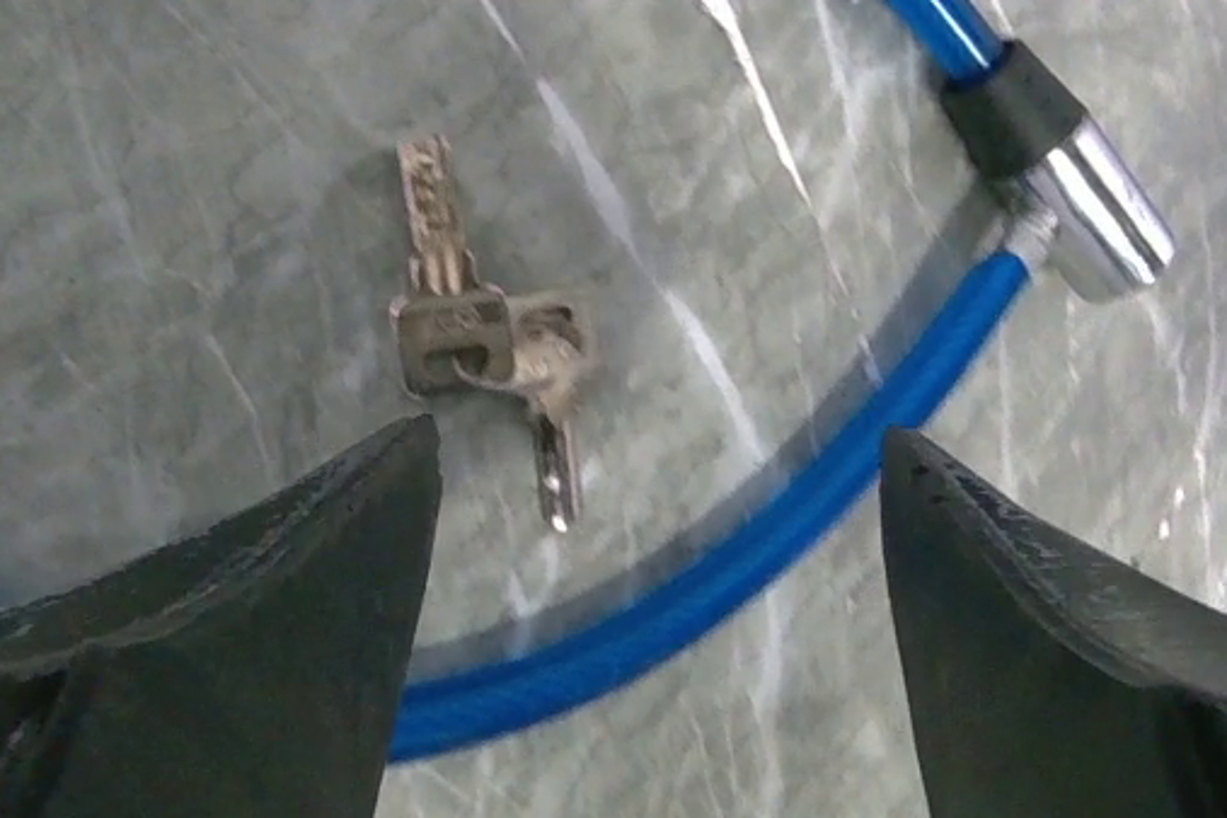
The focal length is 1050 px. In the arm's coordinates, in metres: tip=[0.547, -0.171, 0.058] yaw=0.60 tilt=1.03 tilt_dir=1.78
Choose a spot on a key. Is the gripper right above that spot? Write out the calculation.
Key: pixel (451, 315)
Spot straight below the gripper: (553, 425)
Offset right in the picture ≈ -0.019 m
Offset up in the picture ≈ 0.018 m
Picture right, in the arm's axes = (cos(yaw), sin(yaw)) = (cos(0.60), sin(0.60)) = (0.825, 0.565)
Picture up, in the arm's axes = (-sin(yaw), cos(yaw)) = (-0.565, 0.825)
Move = offset right * picture right + offset up * picture up = -0.019 * (0.825, 0.565) + 0.018 * (-0.565, 0.825) = (-0.026, 0.004) m
Target = tip + move = (0.547, -0.171) + (-0.026, 0.004) = (0.521, -0.167) m
Distance to move = sqrt((-0.026)^2 + 0.004^2) = 0.026 m
Lined up (within 0.02 m)? 0.026 >= 0.02, so no
